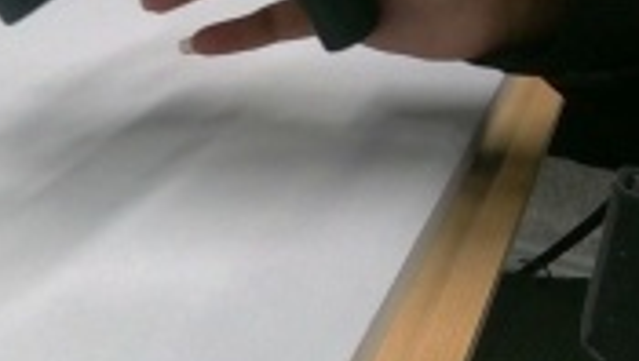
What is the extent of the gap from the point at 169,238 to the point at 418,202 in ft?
0.313

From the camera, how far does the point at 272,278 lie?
0.271m

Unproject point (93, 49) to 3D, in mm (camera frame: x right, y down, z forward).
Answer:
(-132, -77, 450)

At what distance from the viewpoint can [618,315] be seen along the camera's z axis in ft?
0.319

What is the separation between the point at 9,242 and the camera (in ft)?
0.922

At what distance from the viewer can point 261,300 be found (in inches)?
10.24

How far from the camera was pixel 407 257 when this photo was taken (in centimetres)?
28.6

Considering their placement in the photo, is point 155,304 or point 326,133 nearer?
point 155,304

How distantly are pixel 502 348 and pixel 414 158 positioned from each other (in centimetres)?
9.0

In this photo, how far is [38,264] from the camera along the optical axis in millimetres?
270

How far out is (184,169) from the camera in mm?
332

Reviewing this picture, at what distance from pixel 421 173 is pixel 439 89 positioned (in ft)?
0.275

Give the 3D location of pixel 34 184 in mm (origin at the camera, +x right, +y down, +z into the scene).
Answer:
(-119, 2, 318)

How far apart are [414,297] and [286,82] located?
15.9 centimetres

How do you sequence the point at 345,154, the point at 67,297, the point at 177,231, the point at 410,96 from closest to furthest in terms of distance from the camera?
the point at 67,297 < the point at 177,231 < the point at 345,154 < the point at 410,96

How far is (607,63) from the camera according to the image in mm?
320

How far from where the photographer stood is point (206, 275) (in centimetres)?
27.0

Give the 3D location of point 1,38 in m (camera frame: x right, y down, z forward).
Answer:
(-0.197, -0.089, 0.466)

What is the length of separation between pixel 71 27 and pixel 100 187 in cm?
20.4

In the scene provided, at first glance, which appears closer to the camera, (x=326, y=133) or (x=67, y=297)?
(x=67, y=297)

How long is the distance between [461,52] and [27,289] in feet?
0.609

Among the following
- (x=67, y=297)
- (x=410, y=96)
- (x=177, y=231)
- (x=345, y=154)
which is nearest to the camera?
(x=67, y=297)

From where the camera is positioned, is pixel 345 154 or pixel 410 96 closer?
pixel 345 154
